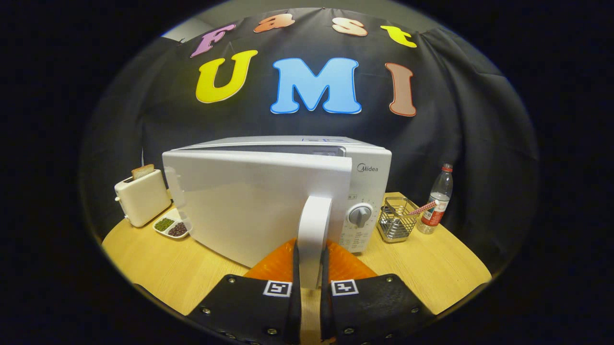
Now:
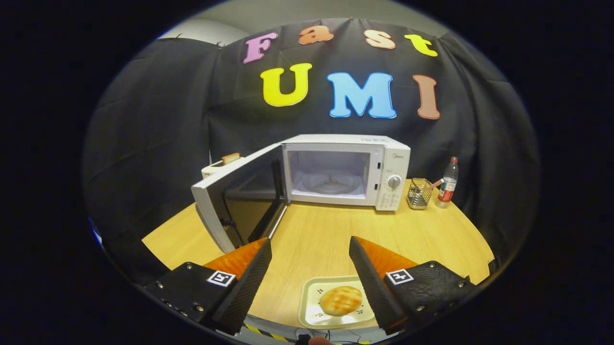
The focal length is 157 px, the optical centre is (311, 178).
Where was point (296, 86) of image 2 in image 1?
[233, 76]
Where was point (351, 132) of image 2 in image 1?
[297, 132]
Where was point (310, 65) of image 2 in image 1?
[255, 52]
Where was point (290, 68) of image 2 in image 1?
[232, 57]
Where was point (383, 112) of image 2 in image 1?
[343, 106]
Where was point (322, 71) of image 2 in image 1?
[269, 58]
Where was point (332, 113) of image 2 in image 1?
[273, 108]
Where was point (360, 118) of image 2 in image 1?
[311, 114]
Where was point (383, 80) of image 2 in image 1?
[345, 66]
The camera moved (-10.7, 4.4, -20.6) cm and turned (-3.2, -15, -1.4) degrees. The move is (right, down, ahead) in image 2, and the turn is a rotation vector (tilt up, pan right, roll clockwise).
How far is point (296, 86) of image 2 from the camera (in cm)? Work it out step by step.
Same point in image 1: (233, 76)
Lens distortion: too large to triangulate
Depth by eye ≈ 71.9 cm
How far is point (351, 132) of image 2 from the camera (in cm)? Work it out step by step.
Same point in image 1: (297, 132)
Lens distortion: too large to triangulate
Depth by eye ≈ 75.7 cm
